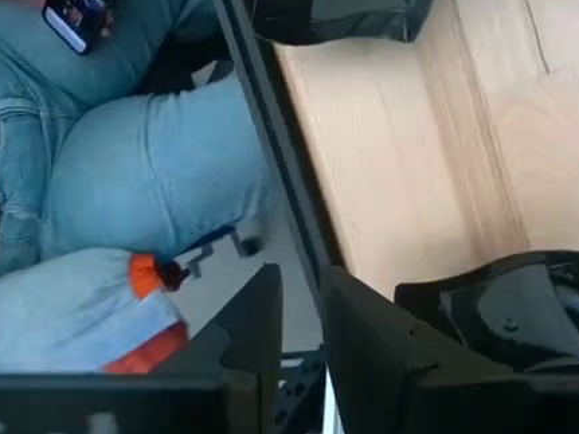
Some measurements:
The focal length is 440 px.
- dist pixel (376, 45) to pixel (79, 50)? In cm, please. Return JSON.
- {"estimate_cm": 50.4}
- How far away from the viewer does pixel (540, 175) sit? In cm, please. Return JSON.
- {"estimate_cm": 20.1}
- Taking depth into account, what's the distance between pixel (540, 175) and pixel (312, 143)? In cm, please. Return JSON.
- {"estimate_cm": 11.3}
